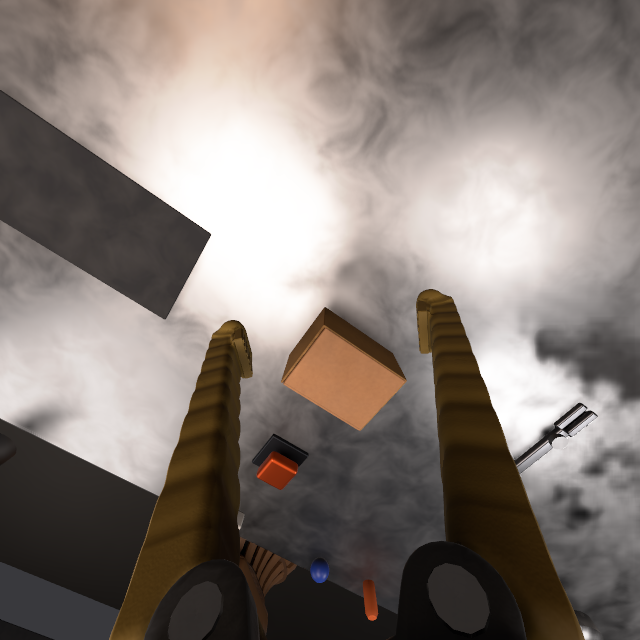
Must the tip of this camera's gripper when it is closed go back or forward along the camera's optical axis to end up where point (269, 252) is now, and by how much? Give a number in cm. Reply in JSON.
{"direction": "forward", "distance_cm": 11.6}

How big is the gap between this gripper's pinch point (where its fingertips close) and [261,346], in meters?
0.19

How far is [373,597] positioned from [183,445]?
666 millimetres

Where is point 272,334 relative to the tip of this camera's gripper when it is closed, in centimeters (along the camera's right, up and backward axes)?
(-7.6, -1.4, -15.2)

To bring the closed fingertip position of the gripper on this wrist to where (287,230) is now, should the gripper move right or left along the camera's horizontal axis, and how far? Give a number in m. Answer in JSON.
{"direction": "left", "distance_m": 0.050}

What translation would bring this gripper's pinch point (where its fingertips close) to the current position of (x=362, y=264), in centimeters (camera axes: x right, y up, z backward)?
(4.6, 7.8, -11.8)

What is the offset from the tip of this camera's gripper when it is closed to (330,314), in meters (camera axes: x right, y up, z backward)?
(0.004, 0.013, -0.119)

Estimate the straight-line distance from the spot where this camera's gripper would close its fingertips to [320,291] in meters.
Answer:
0.14

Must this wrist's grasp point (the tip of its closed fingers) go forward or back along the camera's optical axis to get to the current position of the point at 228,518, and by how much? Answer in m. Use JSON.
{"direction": "back", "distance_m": 0.153}

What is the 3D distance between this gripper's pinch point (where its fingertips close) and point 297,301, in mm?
145

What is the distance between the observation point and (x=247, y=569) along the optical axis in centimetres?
88.7

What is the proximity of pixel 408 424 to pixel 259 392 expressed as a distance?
23.8 cm

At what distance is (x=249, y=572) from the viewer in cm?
89.8

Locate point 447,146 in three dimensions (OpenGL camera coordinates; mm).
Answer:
(143, 195, -307)

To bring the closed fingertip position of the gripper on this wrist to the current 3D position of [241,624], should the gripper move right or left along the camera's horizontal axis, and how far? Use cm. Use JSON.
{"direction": "left", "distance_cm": 2.3}

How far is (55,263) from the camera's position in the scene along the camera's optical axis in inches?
14.29

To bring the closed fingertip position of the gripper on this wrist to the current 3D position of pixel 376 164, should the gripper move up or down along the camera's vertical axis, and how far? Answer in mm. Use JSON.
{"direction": "up", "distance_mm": 186}

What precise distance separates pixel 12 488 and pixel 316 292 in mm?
2485

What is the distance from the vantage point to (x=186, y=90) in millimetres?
297

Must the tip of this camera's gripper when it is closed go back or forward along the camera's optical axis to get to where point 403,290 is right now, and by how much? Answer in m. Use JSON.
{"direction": "forward", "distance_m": 0.127}
